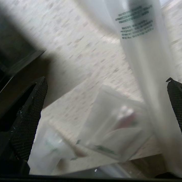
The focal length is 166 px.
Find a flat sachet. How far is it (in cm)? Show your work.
Pixel: (116, 131)
Opposite edges: (88, 114), (146, 141)
Apparent size = sqrt((146 - 88)^2 + (141 - 114)^2) = 64 px
Real size ≈ 7.0 cm
Distance from the camera = focal length * real size / apparent size = 166 * 7.0 / 64 = 18.2 cm
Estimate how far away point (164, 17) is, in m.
0.109
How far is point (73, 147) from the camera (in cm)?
24.2
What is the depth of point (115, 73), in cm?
14.8
